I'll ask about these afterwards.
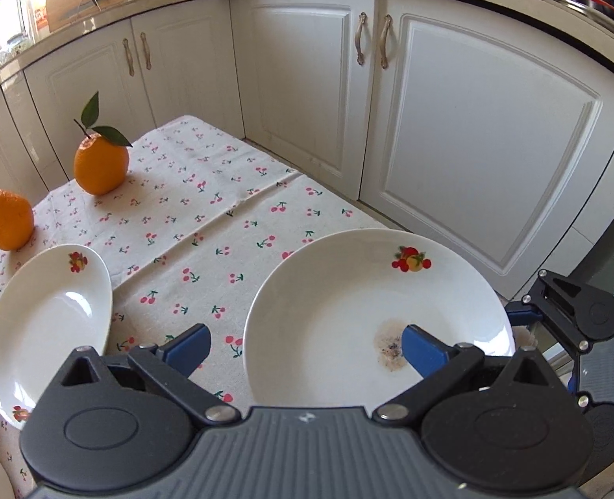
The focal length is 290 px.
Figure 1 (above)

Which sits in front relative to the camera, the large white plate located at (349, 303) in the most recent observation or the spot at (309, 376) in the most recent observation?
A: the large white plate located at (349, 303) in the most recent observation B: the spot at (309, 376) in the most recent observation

B

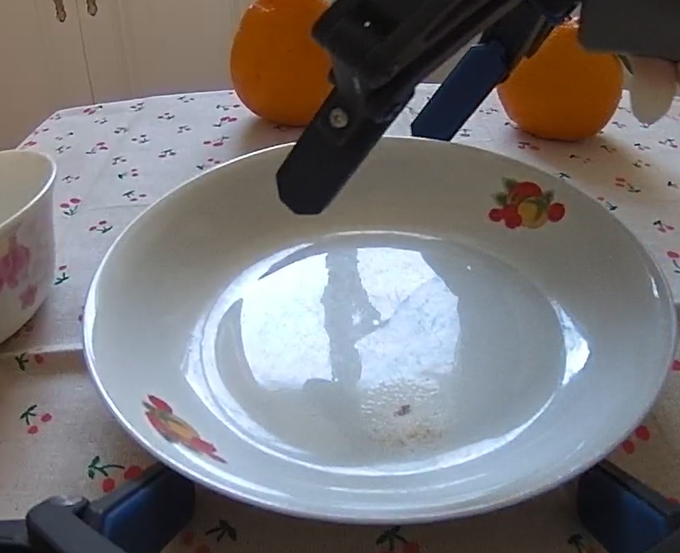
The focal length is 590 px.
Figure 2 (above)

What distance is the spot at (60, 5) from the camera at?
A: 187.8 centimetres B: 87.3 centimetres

B

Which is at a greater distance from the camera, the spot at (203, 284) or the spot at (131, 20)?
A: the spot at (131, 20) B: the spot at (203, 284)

A

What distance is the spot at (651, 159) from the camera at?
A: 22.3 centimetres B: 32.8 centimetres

B

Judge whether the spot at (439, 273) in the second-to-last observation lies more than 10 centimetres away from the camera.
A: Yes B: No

A

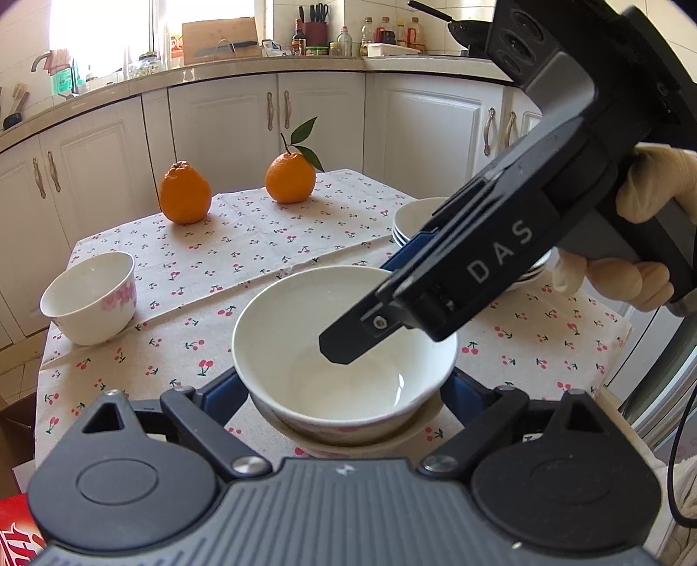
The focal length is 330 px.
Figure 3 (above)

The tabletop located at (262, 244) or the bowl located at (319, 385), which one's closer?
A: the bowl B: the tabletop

A

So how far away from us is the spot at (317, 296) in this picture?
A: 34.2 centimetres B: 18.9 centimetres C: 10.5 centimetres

B

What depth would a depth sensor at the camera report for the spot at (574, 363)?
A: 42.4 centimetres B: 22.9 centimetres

B

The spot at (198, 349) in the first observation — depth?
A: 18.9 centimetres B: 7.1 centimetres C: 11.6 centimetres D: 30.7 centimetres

C

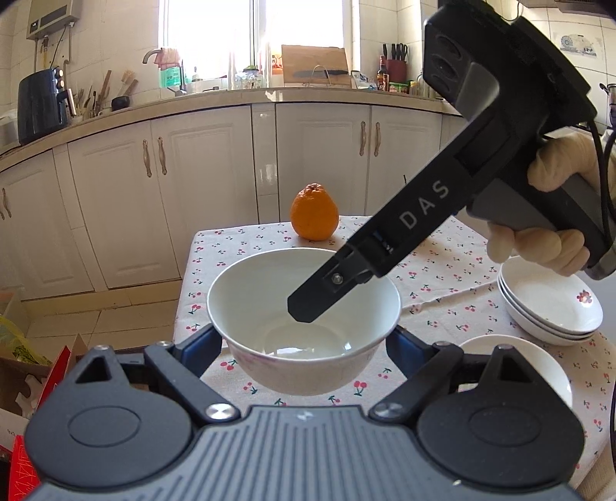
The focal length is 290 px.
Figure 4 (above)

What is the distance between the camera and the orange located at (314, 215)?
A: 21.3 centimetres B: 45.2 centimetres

B

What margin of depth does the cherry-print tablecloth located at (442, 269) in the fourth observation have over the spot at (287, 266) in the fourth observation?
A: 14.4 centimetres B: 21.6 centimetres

B

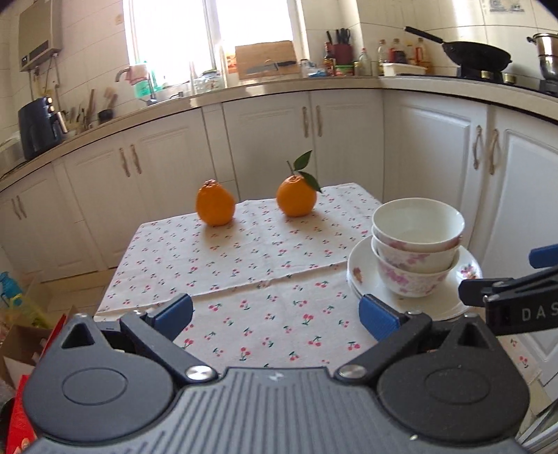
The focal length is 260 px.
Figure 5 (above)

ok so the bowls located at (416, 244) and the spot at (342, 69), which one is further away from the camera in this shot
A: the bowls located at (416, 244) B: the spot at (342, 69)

B

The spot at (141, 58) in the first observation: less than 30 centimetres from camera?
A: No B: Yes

A

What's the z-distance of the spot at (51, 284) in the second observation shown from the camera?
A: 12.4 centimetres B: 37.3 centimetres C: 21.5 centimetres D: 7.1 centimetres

C

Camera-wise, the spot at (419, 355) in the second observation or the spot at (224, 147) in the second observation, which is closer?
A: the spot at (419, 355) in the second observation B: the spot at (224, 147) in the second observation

A

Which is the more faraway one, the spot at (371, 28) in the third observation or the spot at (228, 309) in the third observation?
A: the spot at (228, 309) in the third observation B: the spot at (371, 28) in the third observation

B

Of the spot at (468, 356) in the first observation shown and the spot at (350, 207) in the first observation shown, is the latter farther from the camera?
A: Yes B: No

A

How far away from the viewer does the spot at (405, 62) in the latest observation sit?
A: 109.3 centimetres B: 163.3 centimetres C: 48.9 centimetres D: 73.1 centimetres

A

